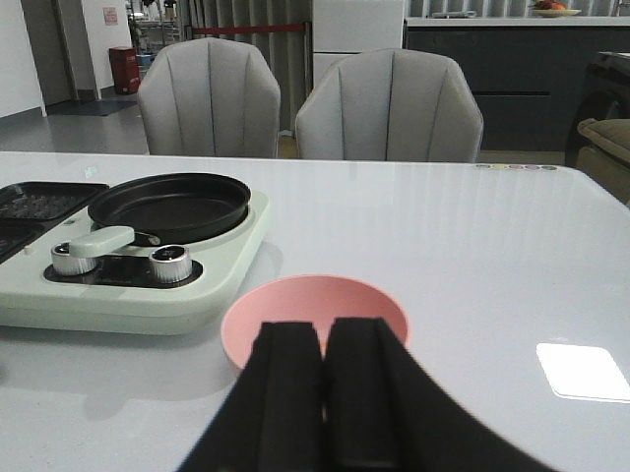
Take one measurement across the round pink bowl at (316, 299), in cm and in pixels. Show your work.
Actual size ≈ 13.0 cm
Edge pixels: (221, 330), (396, 301)
Apparent size = √((396 − 221)² + (330 − 301)²) = 177 px
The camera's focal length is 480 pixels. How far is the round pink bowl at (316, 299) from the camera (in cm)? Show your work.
Depth = focal length × actual size / apparent size = 480 × 13.0 / 177 = 35.3 cm
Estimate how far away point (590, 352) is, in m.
0.397
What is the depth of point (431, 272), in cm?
52.1
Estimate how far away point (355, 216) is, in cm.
66.3
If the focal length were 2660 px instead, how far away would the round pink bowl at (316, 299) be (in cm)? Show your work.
Depth = focal length × actual size / apparent size = 2660 × 13.0 / 177 = 195.4 cm
